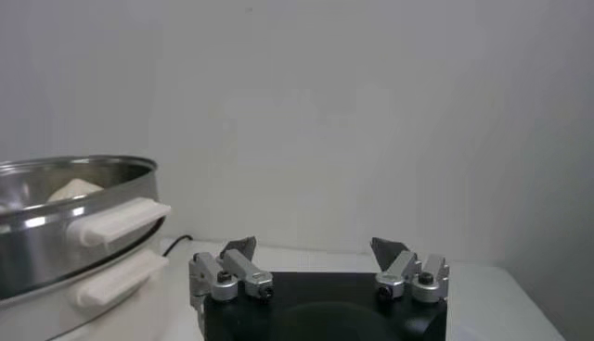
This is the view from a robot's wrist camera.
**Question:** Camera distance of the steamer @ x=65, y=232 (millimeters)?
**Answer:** 269 millimetres

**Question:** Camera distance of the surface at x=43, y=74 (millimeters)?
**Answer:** 687 millimetres

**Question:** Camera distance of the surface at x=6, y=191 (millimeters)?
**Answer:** 450 millimetres

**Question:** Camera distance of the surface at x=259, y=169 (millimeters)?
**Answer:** 614 millimetres

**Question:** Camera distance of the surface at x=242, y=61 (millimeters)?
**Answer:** 574 millimetres

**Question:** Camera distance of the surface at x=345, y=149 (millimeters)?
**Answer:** 565 millimetres

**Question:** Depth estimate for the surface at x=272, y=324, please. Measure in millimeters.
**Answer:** 124 millimetres

